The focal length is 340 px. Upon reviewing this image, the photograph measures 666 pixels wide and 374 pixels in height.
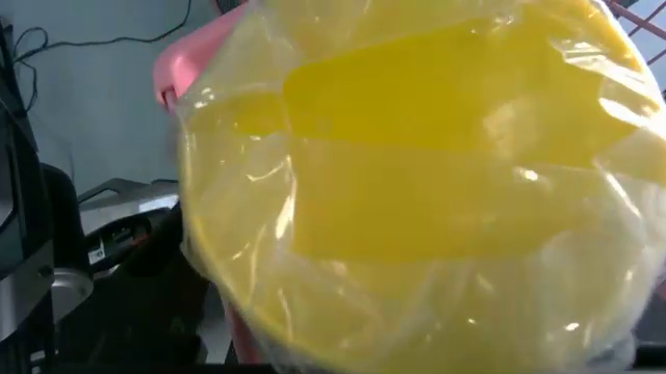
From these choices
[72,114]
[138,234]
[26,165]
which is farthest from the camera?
[72,114]

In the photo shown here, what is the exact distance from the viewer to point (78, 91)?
120.3 cm

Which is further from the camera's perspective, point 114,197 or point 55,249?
point 114,197

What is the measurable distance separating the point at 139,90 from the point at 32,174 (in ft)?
2.97

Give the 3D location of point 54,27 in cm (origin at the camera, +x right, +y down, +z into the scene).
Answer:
(-109.6, -63.7, 136.4)

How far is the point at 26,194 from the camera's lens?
0.35 metres

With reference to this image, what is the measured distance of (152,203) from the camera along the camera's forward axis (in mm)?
724

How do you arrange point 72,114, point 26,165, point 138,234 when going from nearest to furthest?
point 26,165, point 138,234, point 72,114

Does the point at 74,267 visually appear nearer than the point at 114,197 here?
Yes

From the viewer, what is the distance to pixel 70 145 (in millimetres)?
1116

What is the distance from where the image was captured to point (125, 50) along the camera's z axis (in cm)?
124.4

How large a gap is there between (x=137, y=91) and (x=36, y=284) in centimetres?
102.2

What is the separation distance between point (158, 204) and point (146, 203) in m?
0.03

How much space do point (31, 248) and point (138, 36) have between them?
1.19 metres

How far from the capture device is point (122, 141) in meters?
1.09

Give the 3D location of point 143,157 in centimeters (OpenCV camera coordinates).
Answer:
(-57.4, -9.0, 105.2)

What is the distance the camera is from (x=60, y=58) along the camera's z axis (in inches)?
50.61

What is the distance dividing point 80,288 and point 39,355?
140 mm

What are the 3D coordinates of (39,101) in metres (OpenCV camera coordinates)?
(-1.032, -0.304, 1.214)

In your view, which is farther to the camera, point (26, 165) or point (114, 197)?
point (114, 197)

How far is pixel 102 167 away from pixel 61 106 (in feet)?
1.11

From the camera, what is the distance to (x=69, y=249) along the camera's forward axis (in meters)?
0.40

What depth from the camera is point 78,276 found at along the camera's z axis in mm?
395
